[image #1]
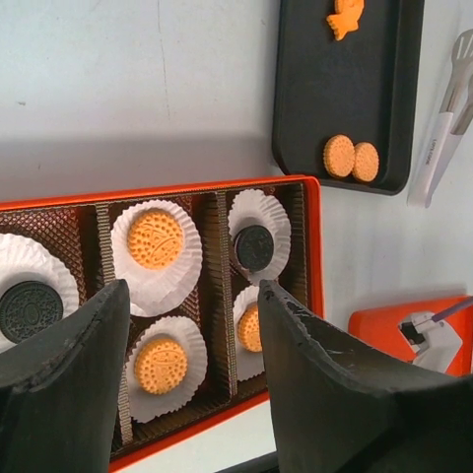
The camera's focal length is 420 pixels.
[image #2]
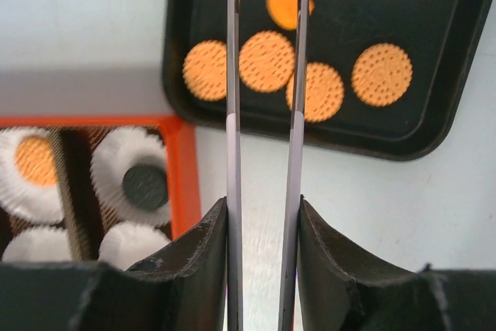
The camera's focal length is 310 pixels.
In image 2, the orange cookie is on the right.
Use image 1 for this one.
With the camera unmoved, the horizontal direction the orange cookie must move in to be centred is right.
